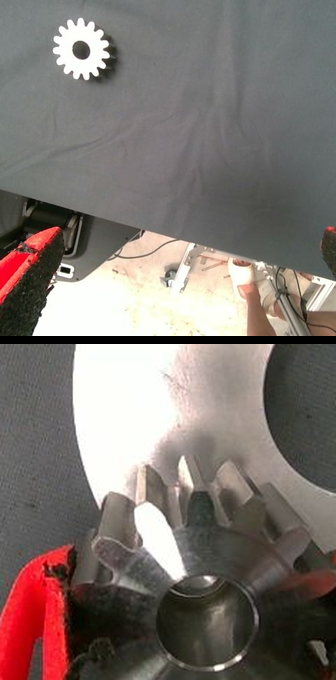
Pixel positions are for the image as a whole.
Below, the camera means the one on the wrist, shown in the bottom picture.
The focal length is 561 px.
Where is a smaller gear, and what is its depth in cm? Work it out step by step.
Position in the image: (207, 620)
Edges: (90, 537), (305, 672)
Size in the image = √((305 − 90)² + (672 − 537)²) = 254 px
Physical size ≈ 3.9 cm
Distance from the camera = focal length × physical size / size in the image = 561 × 3.9 / 254 = 8.6 cm
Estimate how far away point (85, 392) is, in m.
0.13
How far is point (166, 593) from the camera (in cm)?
8.1
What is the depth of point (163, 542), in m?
0.08
